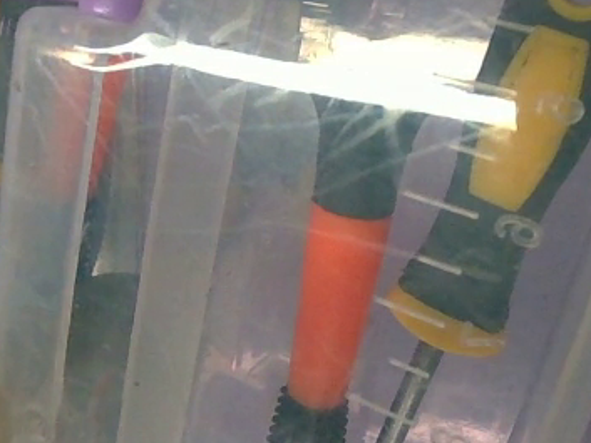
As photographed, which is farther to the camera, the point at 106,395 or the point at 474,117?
the point at 106,395

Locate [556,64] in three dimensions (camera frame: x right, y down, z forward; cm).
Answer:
(2.9, -1.8, 7.1)

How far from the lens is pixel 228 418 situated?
0.095m

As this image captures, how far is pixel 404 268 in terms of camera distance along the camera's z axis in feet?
0.270

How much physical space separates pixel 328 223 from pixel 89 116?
35 mm

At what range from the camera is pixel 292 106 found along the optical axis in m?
0.081

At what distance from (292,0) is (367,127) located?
0.060 ft

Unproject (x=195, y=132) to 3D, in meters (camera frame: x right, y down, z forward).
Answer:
(-0.013, -0.012, 0.085)

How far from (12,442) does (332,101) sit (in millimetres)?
66

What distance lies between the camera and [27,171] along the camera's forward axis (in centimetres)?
9.1

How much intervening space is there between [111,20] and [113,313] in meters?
0.041

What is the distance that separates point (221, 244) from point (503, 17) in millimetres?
46

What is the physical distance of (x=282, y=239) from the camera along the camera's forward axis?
0.086 metres

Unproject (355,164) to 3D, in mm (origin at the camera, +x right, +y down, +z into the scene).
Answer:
(7, -7, 80)

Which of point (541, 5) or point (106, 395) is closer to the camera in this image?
point (541, 5)

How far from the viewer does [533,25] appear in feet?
0.233

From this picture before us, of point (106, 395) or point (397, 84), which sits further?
point (106, 395)

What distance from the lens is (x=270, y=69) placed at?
0.080m

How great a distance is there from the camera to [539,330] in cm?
8.0

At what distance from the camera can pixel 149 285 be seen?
9.3cm

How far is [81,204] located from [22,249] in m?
0.011
